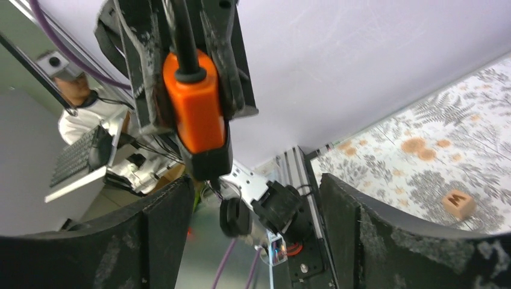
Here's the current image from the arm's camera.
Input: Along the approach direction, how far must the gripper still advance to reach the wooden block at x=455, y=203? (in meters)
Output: Roughly 0.108 m.
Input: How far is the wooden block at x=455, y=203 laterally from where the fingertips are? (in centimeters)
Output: 30.7 cm to the right or so.
